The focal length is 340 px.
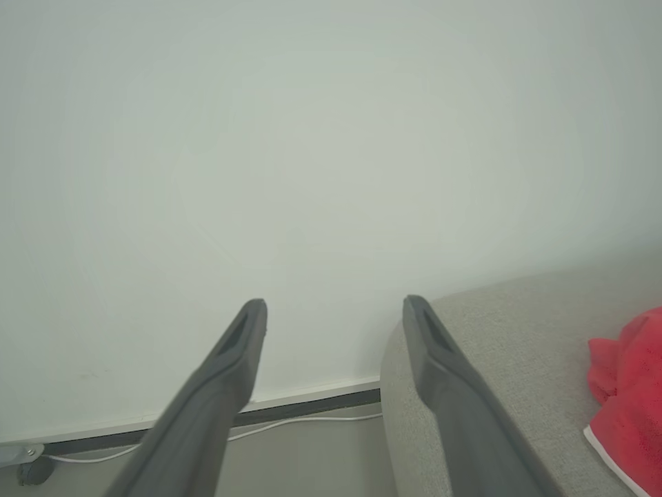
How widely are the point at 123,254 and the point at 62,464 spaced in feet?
1.887

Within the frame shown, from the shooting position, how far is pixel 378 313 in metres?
0.637

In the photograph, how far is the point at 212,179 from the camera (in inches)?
19.77

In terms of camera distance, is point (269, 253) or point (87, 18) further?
point (269, 253)

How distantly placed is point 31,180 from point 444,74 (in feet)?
1.944

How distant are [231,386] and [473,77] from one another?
0.515 meters

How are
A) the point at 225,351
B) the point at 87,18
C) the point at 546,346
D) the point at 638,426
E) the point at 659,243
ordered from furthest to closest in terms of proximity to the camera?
the point at 659,243, the point at 87,18, the point at 546,346, the point at 638,426, the point at 225,351

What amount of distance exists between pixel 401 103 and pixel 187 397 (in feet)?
1.588

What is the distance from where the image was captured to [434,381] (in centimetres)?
8.1

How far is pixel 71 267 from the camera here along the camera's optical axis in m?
0.541

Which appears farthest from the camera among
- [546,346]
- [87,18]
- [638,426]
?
[87,18]

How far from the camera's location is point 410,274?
603mm

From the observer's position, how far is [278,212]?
0.532 m

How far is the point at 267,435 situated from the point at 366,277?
41.7 cm

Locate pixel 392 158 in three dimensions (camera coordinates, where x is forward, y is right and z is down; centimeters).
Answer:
(51.0, 8.7, -13.1)

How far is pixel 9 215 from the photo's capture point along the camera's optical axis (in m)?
0.496

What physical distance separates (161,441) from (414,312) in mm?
69

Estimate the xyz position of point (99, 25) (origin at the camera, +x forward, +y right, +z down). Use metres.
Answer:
(0.412, -0.277, -0.266)

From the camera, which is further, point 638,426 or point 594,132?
point 594,132

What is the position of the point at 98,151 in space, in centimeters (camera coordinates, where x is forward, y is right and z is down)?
(47.1, -32.1, -13.4)

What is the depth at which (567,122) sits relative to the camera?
50.4cm

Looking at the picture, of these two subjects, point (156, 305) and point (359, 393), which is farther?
point (359, 393)

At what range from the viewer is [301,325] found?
633mm
